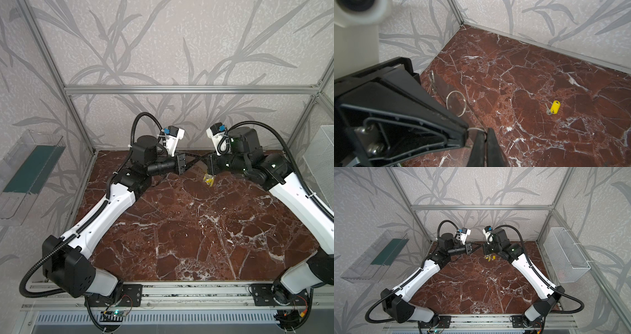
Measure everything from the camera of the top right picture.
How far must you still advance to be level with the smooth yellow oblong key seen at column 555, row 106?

240 mm.

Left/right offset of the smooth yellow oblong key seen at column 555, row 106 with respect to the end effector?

Right 259 mm.

